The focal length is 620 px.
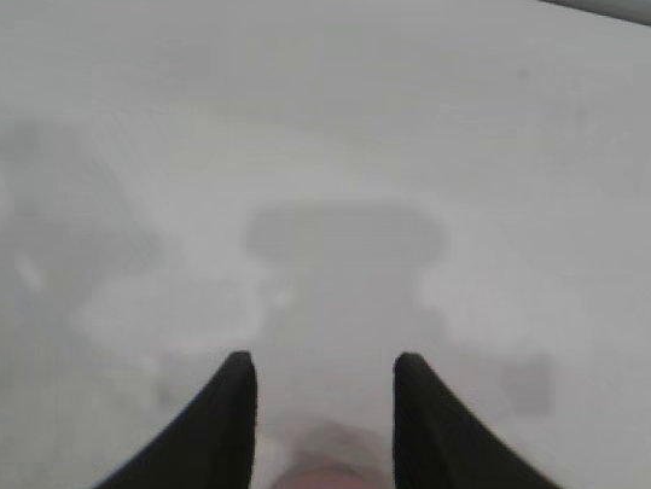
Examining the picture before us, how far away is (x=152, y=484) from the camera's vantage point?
77mm

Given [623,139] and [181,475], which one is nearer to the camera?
[181,475]

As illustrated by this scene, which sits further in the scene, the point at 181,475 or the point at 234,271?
the point at 234,271

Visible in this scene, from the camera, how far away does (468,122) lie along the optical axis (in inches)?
11.71

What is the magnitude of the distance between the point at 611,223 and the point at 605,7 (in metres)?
0.118

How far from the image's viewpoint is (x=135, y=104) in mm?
305

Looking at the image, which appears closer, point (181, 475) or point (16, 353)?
point (181, 475)

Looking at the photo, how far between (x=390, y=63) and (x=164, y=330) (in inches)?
6.61

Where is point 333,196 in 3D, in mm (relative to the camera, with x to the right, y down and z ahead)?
(4, -23, 295)

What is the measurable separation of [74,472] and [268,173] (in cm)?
16.4

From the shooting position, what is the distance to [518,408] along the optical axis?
28.2 cm

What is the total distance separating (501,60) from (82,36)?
20.7 cm

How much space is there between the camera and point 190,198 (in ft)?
0.978

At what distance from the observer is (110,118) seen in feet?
0.998

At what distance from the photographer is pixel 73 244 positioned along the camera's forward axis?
0.977 ft

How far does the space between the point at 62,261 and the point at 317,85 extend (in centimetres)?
14.9

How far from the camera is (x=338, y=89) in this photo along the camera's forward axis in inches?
11.88

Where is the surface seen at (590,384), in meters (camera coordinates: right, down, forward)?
(0.119, 0.063, 0.282)

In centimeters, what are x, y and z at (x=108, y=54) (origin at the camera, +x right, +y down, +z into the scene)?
(-10.8, -9.4, 30.8)

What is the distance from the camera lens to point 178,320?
29.1 cm

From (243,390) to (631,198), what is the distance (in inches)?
9.76
